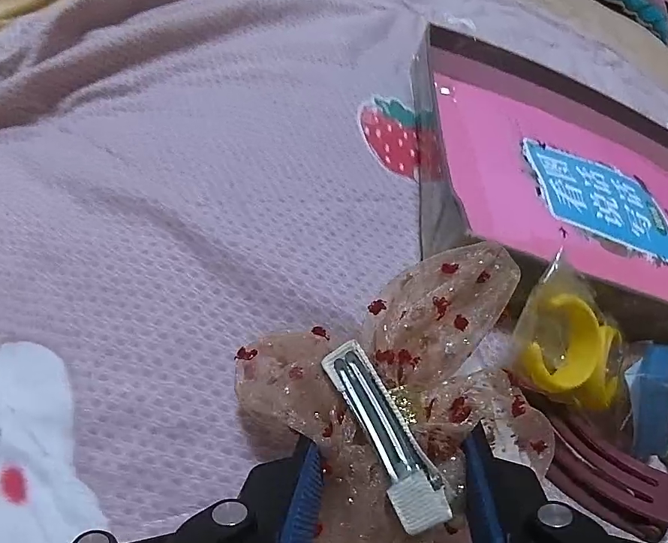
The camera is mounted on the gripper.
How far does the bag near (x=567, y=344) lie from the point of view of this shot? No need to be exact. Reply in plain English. I'd say 159 millimeters.
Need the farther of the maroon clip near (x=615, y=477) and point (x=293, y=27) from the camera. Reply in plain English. Point (x=293, y=27) is further away.
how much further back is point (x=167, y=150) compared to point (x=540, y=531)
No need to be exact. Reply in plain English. Looks like 147 millimeters.
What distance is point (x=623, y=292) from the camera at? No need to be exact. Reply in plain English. That's 168 millimeters.
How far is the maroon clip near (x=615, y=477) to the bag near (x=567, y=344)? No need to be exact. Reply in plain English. They're about 62 millimeters apart.
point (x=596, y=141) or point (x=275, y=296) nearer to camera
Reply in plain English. point (x=275, y=296)
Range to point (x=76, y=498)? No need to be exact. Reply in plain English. Depth: 117 millimeters.
